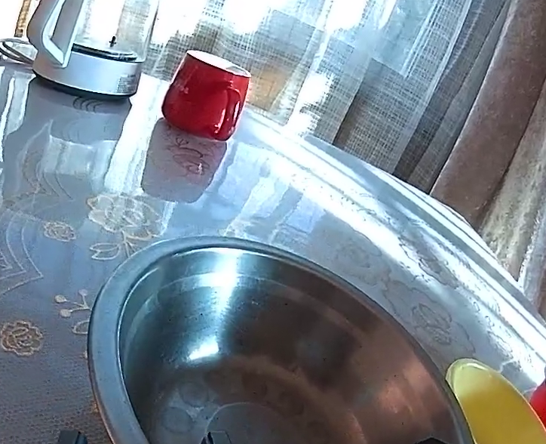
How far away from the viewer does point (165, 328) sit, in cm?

Around 19.2 centimetres.

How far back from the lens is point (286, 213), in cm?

Around 44.7 centimetres.

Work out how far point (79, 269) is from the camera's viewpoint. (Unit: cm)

Around 23.7 centimetres.

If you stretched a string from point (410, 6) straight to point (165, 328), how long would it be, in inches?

Around 43.2 inches.

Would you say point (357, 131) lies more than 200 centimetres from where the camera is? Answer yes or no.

No.

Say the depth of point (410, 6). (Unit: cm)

Around 102.7 centimetres.

